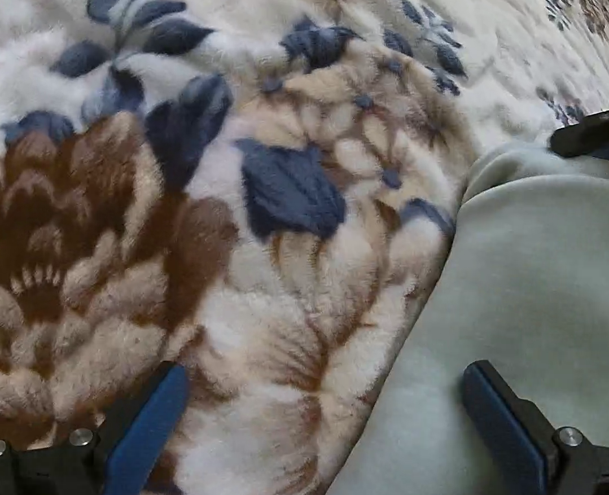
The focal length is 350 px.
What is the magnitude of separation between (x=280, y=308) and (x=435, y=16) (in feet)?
0.687

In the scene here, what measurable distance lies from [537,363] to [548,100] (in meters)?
0.252

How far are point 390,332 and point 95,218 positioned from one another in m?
0.127

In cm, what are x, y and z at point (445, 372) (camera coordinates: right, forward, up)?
(5.2, 11.5, -4.7)

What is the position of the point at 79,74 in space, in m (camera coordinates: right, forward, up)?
(-0.094, 0.107, 0.072)

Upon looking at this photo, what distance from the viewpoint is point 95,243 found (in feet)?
0.347

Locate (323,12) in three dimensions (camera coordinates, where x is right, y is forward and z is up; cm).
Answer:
(0.8, 15.0, 12.3)

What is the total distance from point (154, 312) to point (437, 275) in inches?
4.90

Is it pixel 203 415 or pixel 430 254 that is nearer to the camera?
pixel 203 415

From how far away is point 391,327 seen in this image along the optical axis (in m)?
0.143

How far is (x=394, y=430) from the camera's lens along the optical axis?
0.372 feet

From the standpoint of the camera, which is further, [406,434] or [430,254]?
[430,254]

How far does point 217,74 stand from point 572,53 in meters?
0.424

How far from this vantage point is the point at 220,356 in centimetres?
11.6

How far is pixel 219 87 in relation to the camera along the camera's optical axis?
0.416 ft

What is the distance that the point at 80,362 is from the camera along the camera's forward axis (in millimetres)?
98

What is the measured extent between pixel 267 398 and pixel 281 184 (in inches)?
3.22

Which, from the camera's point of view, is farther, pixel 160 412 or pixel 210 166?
pixel 210 166

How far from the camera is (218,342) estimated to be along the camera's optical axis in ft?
0.383

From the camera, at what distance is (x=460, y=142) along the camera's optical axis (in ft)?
0.574

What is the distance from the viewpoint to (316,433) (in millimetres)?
125
